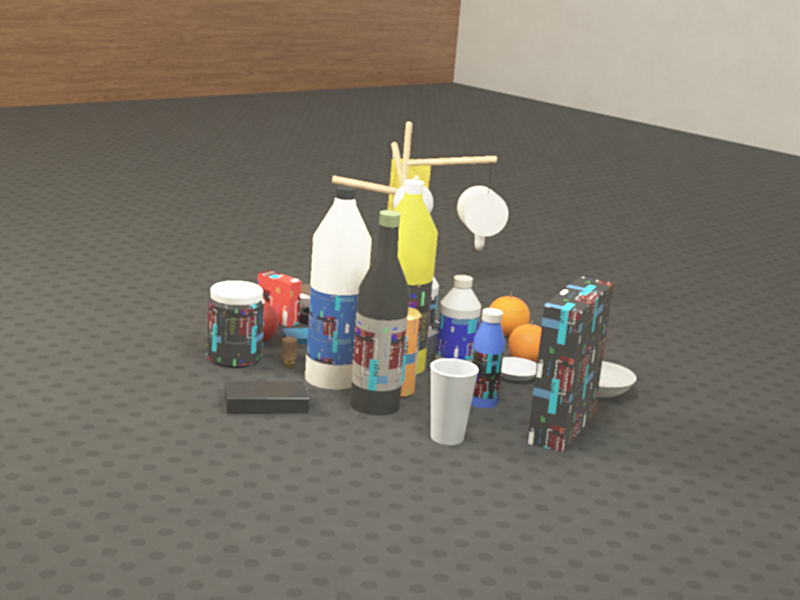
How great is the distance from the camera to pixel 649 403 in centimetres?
189.3

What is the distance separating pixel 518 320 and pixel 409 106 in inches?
102.63

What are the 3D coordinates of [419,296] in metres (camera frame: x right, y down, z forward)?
(0.031, -0.006, 1.885)

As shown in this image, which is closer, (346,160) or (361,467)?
(361,467)

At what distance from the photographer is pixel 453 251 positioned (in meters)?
2.656

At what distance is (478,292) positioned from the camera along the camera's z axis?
2.380 meters

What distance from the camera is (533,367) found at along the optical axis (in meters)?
1.967

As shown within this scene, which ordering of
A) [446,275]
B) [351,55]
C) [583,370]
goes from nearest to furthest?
1. [583,370]
2. [446,275]
3. [351,55]

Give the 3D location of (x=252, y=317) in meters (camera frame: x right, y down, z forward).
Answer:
(-0.233, 0.028, 1.873)

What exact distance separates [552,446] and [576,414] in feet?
0.214

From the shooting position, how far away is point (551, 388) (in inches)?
65.77

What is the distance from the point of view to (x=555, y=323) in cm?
164.3

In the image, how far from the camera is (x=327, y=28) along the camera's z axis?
4754 mm

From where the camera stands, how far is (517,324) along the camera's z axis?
2108mm

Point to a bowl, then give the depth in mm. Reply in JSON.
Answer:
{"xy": [518, 369], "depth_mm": 1977}

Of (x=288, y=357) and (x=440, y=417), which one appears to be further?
(x=288, y=357)

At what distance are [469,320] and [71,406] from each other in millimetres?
645

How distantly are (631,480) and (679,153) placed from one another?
2.651 m

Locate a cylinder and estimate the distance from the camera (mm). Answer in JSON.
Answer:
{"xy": [289, 348], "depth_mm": 1938}
